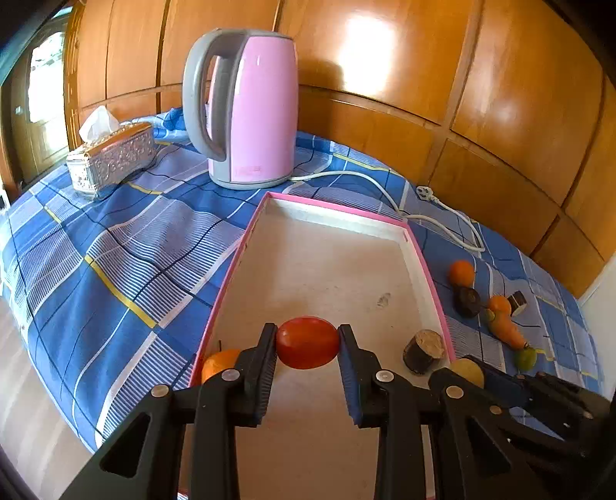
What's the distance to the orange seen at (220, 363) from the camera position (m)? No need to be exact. It's 0.12 m away.
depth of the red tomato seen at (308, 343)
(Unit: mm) I'd say 102 mm.
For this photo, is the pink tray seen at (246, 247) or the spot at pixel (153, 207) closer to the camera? Closer: the pink tray seen at (246, 247)
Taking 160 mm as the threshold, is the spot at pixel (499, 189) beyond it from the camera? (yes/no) Yes
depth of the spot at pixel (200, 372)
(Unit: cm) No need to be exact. It's about 12 cm away.
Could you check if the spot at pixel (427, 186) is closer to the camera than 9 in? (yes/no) No
